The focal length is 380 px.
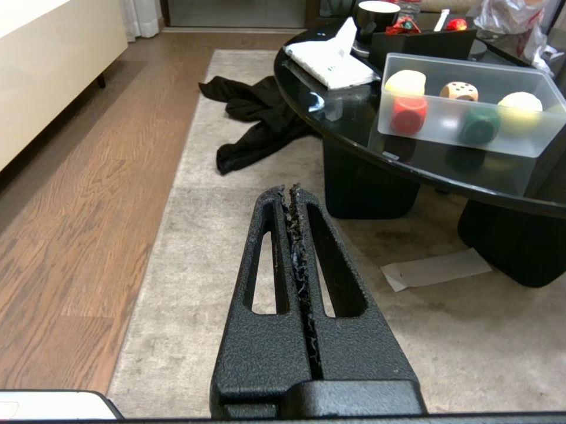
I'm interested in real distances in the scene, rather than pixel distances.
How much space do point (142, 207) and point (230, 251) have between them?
0.319 meters

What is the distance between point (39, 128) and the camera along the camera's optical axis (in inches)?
46.78

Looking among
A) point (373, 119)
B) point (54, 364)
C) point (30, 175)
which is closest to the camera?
point (373, 119)

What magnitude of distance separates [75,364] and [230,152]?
2.510 ft

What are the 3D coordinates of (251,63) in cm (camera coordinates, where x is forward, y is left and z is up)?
(199.2, 16.6, 76.6)

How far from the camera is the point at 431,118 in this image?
0.602m

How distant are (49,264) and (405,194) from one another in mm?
938

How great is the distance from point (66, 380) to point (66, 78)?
42.14 inches

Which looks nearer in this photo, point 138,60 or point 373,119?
point 373,119

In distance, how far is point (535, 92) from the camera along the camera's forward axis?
0.681m

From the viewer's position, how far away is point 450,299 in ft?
3.036

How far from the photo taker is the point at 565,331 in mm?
879

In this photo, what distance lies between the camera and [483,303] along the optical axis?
36.37 inches

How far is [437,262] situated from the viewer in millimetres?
1007

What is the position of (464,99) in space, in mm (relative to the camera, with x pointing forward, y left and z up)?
(657, -294, 185)

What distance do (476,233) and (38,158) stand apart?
1376 millimetres

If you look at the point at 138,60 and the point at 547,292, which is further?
the point at 138,60

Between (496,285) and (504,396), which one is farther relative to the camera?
(496,285)

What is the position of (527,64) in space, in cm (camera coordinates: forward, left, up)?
(86.3, -51.6, 31.4)

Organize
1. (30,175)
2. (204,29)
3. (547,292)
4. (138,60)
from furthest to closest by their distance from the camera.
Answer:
(204,29) > (138,60) > (30,175) > (547,292)

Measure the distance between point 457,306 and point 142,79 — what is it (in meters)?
1.626

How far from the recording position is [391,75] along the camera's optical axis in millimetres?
725

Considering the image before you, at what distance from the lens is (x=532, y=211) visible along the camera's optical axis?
54.0 cm
